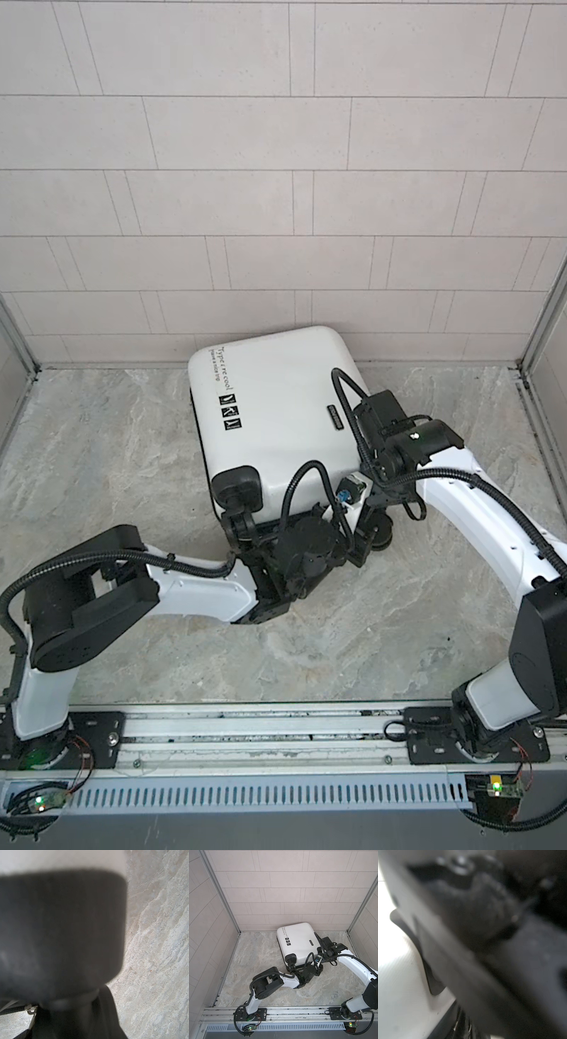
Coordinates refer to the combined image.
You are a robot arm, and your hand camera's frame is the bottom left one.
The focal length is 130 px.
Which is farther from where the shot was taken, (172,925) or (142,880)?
(172,925)

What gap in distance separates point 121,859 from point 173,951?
0.198 m

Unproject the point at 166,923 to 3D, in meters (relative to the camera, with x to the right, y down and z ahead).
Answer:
(0.138, -0.038, 0.279)

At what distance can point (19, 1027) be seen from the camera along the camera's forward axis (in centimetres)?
21.1

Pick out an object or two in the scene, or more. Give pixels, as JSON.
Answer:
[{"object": "black wheel mount", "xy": [16, 924]}]

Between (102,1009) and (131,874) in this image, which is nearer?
(102,1009)

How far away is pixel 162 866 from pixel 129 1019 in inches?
11.38

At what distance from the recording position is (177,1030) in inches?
12.00

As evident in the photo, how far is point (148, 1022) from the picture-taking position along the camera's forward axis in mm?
284

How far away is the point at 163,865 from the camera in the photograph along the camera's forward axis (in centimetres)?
26.9

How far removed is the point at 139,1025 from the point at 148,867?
29.4 cm

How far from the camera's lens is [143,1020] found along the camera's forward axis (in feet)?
0.920

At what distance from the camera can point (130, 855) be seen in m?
0.249

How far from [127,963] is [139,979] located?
0.041m

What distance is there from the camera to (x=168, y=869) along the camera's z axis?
10.70 inches

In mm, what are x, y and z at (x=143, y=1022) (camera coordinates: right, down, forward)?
(99, 152, 281)

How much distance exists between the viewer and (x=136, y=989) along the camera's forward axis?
271 mm
